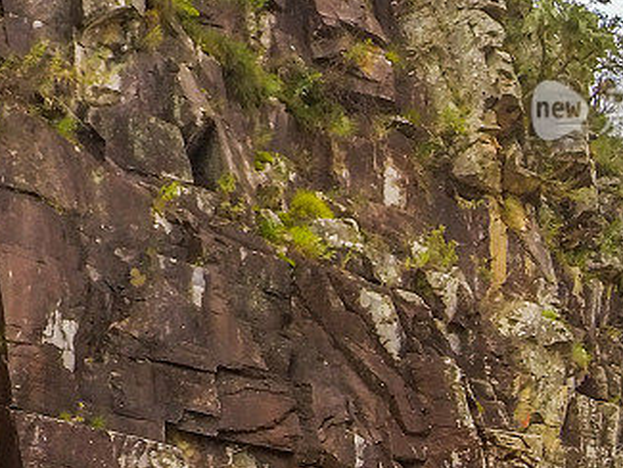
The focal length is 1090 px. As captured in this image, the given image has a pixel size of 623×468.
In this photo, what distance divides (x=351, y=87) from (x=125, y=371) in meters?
7.81

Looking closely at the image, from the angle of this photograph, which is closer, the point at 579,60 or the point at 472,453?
the point at 472,453

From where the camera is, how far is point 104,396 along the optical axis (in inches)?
442

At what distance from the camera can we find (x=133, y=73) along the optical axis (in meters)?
13.0

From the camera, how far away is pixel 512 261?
69.8 feet

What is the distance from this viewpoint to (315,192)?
16.2 m

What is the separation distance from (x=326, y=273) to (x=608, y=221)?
15267 mm

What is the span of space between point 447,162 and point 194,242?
803 cm

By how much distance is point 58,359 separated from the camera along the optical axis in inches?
429

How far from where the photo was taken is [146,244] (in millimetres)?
12205

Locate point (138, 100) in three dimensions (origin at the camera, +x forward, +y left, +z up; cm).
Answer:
(1294, 207, 159)

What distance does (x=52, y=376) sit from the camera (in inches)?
425

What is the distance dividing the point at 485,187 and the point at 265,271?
7880 mm

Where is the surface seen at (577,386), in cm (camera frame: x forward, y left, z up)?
(2399, -547, -310)

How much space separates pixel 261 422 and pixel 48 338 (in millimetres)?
3086

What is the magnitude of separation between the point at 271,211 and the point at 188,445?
3627 millimetres

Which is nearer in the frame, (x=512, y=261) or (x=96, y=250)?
(x=96, y=250)

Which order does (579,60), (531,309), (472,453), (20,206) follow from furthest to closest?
(579,60) > (531,309) > (472,453) > (20,206)

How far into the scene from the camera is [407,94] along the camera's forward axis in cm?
1940

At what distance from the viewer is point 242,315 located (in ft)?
43.2

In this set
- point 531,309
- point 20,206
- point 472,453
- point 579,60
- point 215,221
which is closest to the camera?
point 20,206

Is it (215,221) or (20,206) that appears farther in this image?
(215,221)

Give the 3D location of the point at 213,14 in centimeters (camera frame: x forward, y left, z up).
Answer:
(1583, 143, 323)
